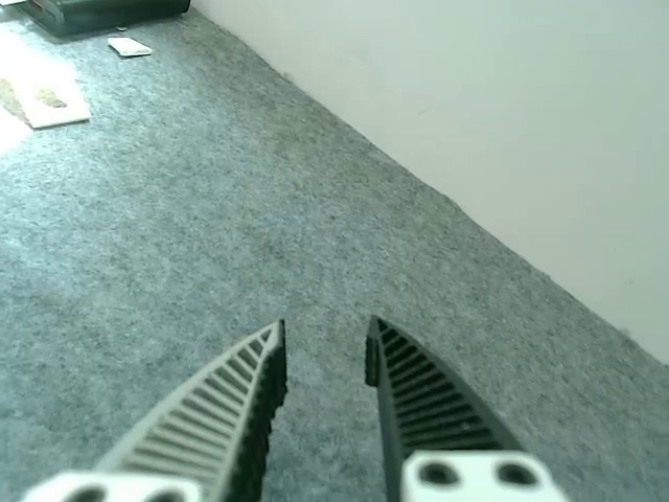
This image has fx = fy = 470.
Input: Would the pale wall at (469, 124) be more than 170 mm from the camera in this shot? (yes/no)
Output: Yes.
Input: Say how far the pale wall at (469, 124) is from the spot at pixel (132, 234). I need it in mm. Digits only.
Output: 282
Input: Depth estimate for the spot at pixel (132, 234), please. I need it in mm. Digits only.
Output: 265
